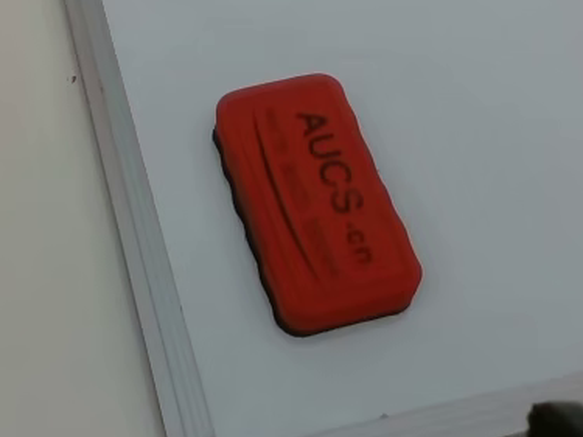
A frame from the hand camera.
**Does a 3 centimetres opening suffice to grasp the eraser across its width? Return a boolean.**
False

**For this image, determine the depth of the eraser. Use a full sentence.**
The eraser sits 36.0 centimetres from the camera.

